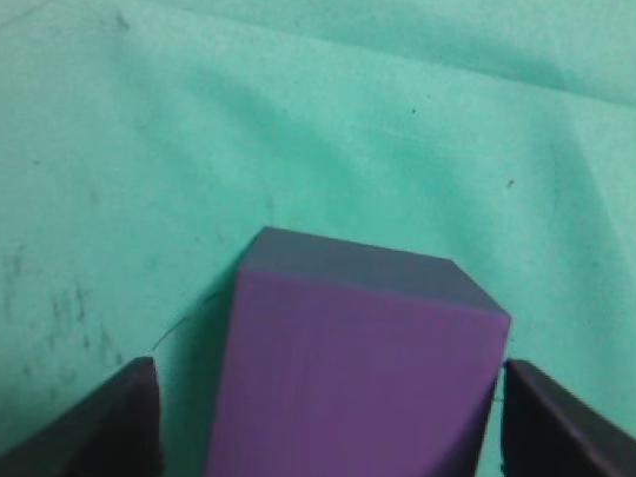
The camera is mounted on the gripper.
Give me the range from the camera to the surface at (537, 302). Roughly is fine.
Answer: 17 centimetres
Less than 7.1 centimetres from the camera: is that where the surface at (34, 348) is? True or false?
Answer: false
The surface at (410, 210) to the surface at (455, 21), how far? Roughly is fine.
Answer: 5 centimetres
